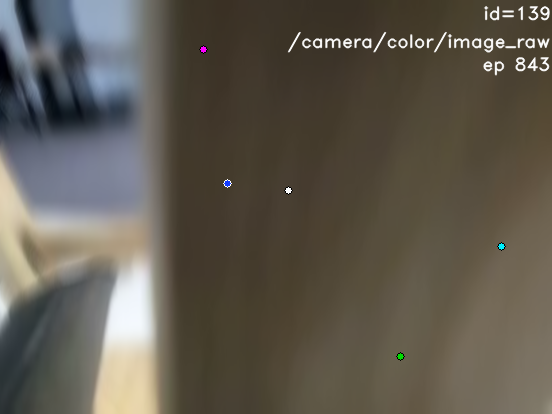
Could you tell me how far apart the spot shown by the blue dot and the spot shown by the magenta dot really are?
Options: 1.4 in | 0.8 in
0.8 in
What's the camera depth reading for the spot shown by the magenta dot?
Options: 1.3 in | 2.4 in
2.4 in
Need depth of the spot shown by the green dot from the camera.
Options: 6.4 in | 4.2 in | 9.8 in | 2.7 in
2.7 in
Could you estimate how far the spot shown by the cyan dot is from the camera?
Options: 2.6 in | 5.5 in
2.6 in
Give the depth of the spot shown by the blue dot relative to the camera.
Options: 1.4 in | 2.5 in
2.5 in
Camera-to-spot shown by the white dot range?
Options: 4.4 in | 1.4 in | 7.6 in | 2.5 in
2.5 in
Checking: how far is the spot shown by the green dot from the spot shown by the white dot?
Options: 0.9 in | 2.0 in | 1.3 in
1.3 in
